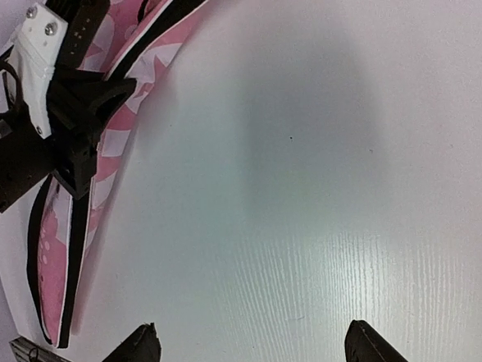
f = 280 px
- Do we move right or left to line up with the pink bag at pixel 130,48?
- Hmm, left.
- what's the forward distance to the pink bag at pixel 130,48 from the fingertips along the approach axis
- Around 0.153 metres to go.
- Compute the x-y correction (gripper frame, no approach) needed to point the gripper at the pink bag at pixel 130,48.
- You'd move 0.091 metres to the left and 0.109 metres up.
